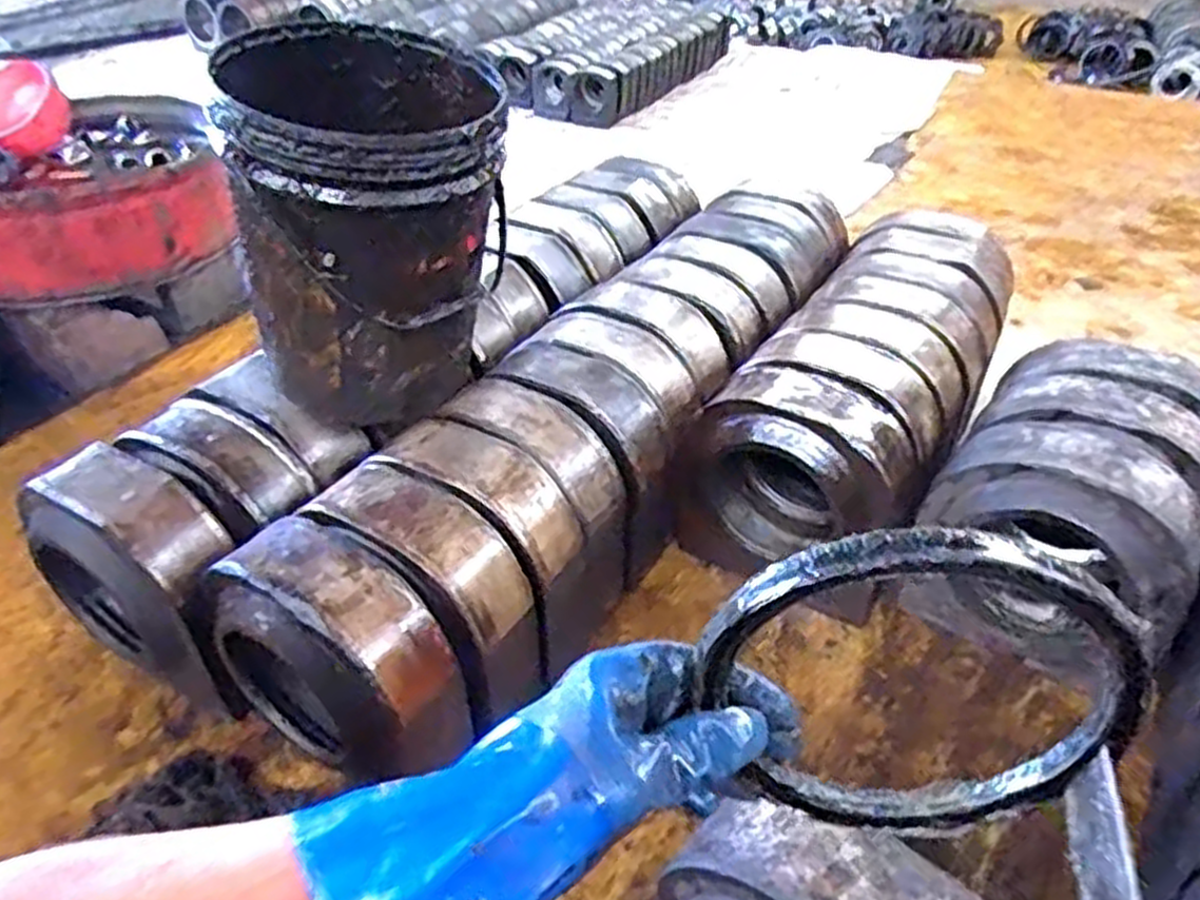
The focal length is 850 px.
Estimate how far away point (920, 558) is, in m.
0.380
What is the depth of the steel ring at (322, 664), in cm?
89.1
